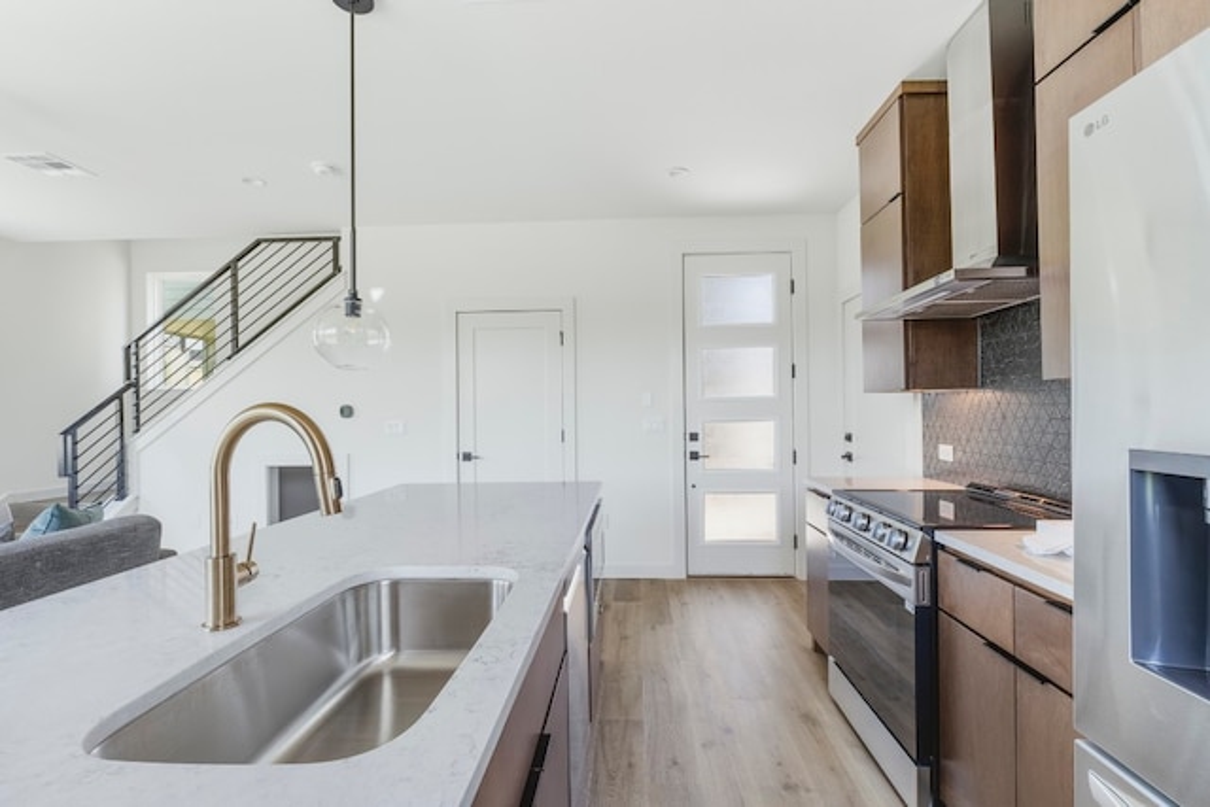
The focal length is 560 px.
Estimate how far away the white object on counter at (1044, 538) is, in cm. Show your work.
Opposite edges: (1022, 539), (1074, 539)
True size ≈ 13.2 cm
Apparent size = 1074 − 1022 = 52 px
Distance from the camera = focal length × true size / apparent size = 560 × 13.2 / 52 = 142.2 cm
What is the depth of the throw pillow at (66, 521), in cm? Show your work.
Opposite edges: (19, 537), (102, 517)
True size ≈ 37.2 cm
Apparent size = √((102 − 19)² + (537 − 517)²) = 85 px
Distance from the camera = focal length × true size / apparent size = 560 × 37.2 / 85 = 245.1 cm
